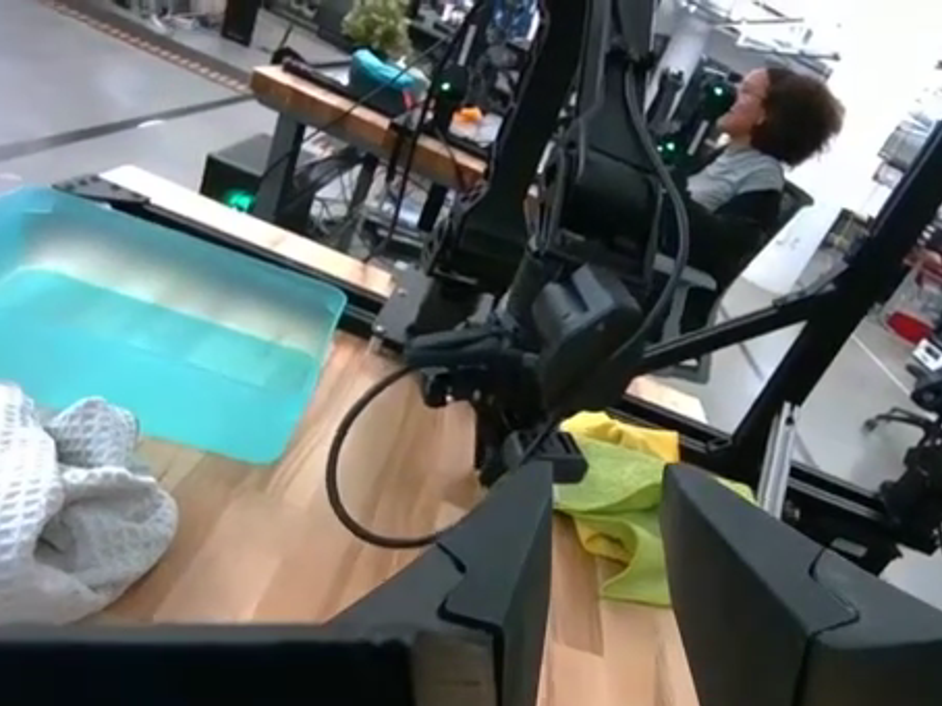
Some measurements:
What move do the gripper fingers need, in their own frame, to reach the grey-white microfiber towel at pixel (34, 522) (centimetres)? A rough figure will do. left: 24, down: 10, forward: 16
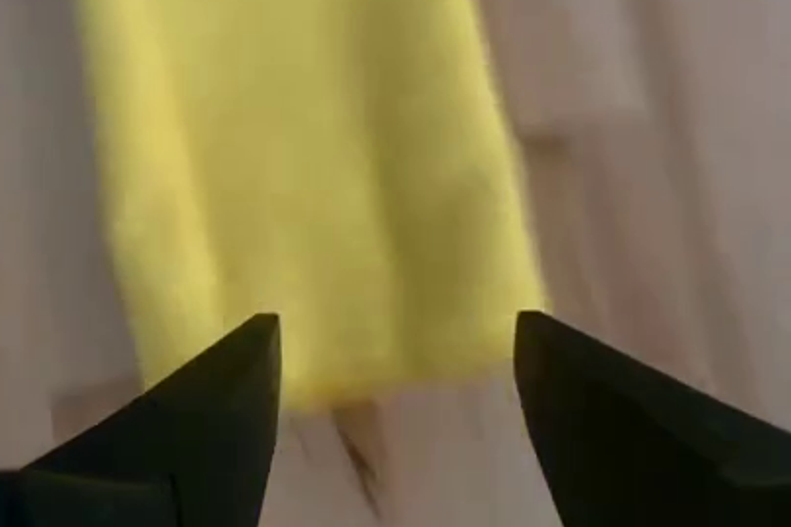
What move do the gripper fingers need, in their own frame, to reach the yellow towel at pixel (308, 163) (centimetres)? A rough figure will do. left: 2, up: 1, forward: 7
